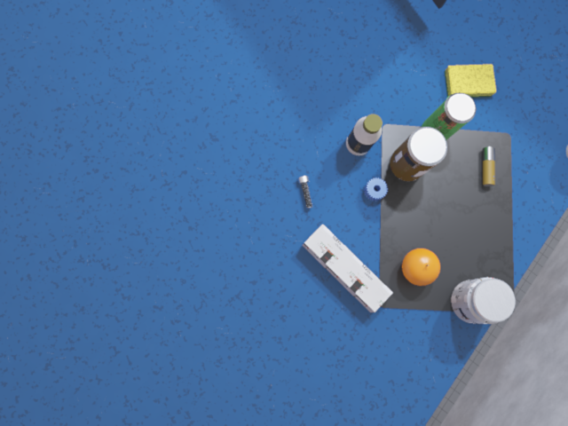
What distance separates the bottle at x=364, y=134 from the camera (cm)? 97.9 cm
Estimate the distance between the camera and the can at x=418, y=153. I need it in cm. 95.2 cm
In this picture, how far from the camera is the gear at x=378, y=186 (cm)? 104.8 cm
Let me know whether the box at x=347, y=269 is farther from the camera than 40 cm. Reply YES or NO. YES
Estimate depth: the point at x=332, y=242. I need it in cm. 100.5 cm
